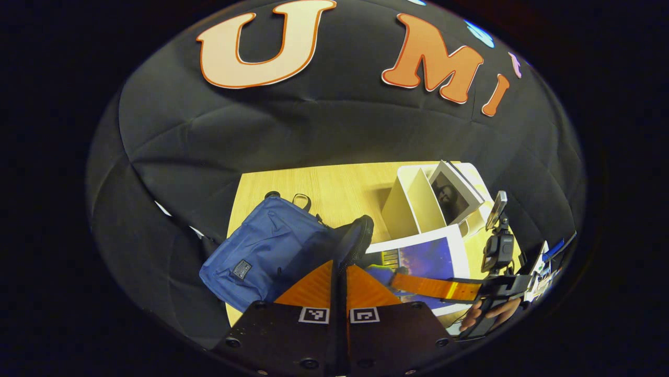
The distance between the camera and the surface at column 279, row 173 comes out to 614 millimeters.
Between the surface at column 298, row 177 and the surface at column 431, row 100, the greater distance from the camera belongs to the surface at column 298, row 177.
In the depth comparison of the surface at column 326, row 88 and the surface at column 193, row 198, the closer one is the surface at column 326, row 88.
The distance from the surface at column 210, row 157 to the surface at column 279, row 173 is 273 millimeters.
Measured point to point, the surface at column 326, row 88 and the surface at column 193, row 198 are 663 millimeters apart.
